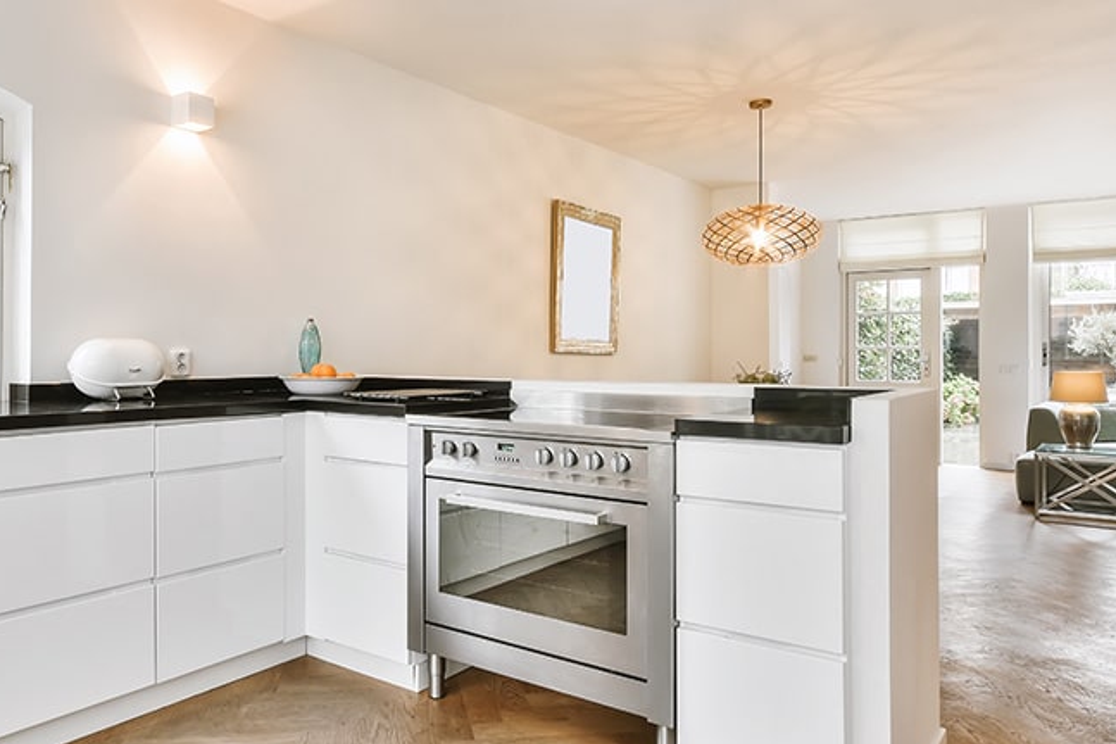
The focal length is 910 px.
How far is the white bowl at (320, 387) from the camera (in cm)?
323.3
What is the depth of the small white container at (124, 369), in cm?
272.1
